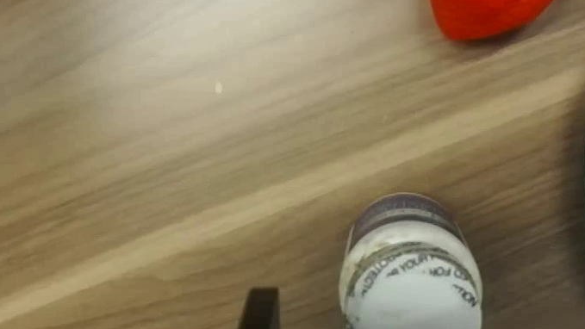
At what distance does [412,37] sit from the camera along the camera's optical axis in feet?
0.81

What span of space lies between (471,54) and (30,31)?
6.97 inches

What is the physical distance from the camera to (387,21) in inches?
9.76

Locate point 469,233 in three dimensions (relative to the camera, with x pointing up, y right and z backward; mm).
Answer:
(-28, 72, -253)

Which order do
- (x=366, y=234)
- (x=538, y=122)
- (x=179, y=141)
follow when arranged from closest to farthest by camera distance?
(x=366, y=234) < (x=538, y=122) < (x=179, y=141)

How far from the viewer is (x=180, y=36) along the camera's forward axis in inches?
10.26

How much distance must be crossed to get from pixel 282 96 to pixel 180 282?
9.2cm

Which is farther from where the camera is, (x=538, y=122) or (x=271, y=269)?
(x=271, y=269)

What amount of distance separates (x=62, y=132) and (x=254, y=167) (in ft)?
0.27

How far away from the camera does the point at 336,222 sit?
0.26 meters

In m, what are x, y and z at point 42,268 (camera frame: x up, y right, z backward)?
(-0.046, -0.110, -0.283)

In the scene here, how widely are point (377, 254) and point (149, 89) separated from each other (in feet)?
0.43

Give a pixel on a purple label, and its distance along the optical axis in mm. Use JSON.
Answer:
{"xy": [403, 212], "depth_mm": 217}

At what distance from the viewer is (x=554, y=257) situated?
0.818ft

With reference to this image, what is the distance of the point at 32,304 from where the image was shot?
0.940ft

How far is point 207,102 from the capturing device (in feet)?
0.86

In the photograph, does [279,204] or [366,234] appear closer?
[366,234]

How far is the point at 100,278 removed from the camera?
0.918ft
